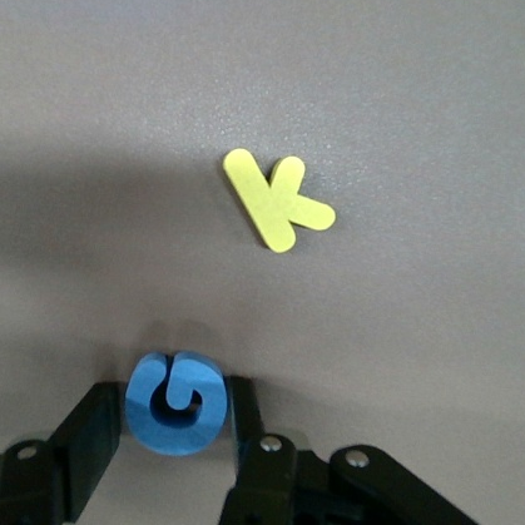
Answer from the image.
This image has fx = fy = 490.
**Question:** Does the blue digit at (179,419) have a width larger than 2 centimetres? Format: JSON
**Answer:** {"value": true}

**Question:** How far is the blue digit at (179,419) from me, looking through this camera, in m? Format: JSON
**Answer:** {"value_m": 0.151}

